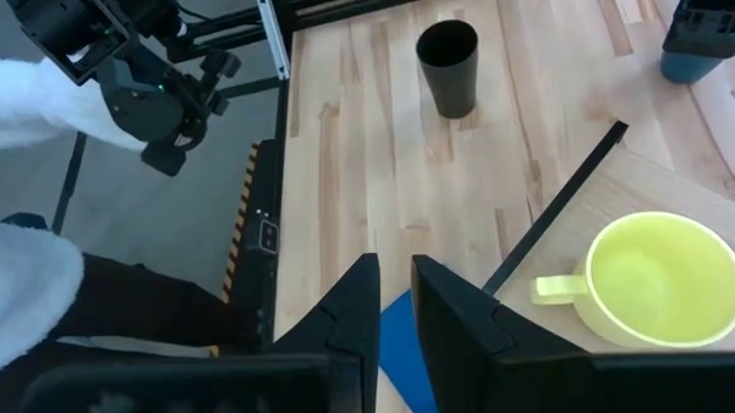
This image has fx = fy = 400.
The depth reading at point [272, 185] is 67.0 cm.
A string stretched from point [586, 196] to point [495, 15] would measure 41.8 cm.
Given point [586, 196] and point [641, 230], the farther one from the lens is point [586, 196].
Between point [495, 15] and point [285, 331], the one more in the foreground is point [285, 331].
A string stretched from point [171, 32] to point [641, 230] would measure 84.9 cm.
